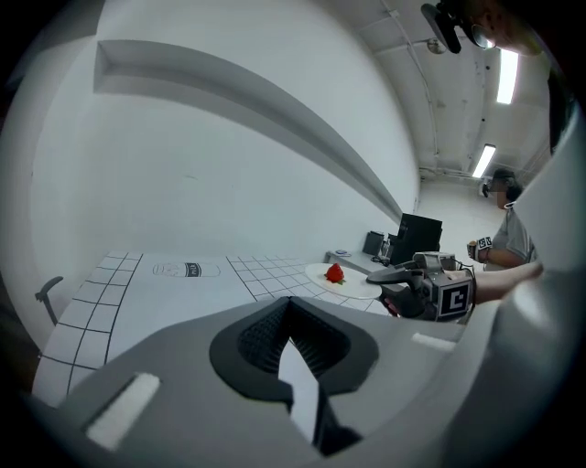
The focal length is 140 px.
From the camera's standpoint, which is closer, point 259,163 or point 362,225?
point 259,163

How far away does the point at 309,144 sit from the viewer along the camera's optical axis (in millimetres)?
534

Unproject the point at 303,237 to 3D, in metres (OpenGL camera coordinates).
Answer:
(0.055, -0.023, -0.685)

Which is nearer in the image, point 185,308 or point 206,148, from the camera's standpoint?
point 185,308

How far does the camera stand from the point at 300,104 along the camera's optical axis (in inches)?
17.56

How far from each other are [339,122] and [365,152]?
0.936 ft

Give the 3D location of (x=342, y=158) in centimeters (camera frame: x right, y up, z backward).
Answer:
(26.7, 39.4, -65.9)

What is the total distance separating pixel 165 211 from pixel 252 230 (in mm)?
312

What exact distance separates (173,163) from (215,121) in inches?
7.29

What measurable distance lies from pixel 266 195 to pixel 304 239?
11.80 inches

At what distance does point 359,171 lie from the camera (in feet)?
2.49

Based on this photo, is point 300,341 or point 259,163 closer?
point 300,341

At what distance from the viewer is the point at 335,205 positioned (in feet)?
2.42

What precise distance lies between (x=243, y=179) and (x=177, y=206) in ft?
0.77

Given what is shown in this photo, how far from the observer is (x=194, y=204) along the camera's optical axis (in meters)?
0.39

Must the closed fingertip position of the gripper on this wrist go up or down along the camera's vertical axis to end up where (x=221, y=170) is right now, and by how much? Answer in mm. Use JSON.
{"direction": "up", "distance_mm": 257}

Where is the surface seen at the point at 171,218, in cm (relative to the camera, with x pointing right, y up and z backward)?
(-38.7, 4.4, -35.9)

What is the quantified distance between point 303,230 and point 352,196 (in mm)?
395

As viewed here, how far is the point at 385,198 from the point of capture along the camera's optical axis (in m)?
1.06

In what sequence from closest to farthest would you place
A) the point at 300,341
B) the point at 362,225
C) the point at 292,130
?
the point at 300,341 < the point at 292,130 < the point at 362,225

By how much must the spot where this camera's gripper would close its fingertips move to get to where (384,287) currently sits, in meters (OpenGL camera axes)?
(0.176, -0.058, -0.127)

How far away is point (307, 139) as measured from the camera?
1.708 feet

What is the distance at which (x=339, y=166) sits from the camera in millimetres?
663

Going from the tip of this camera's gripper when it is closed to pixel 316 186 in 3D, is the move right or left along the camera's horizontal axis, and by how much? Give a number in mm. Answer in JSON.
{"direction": "right", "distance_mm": 104}

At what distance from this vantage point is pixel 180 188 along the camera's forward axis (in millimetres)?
350

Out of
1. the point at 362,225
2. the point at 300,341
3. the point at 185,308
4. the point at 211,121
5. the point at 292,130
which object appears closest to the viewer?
the point at 300,341

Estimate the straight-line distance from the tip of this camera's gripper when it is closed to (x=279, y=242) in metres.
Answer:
0.51
